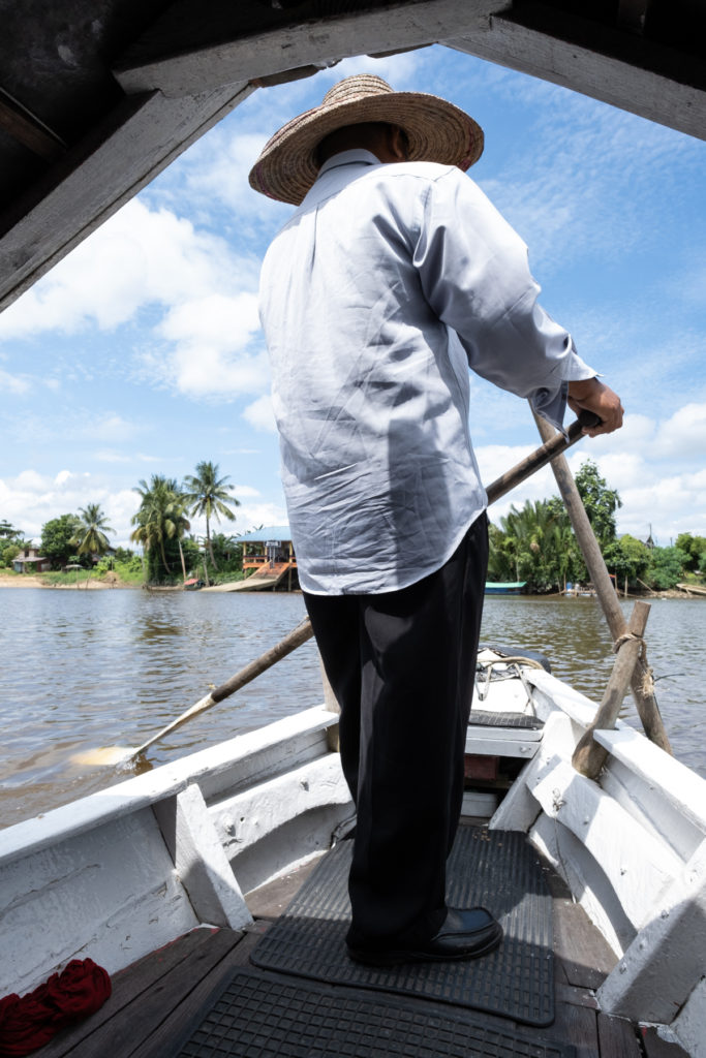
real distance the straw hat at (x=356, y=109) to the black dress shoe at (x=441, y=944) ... 1.57 m
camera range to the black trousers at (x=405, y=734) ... 1.53 m
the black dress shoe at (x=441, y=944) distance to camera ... 1.66 m
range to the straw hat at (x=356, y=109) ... 1.66 m
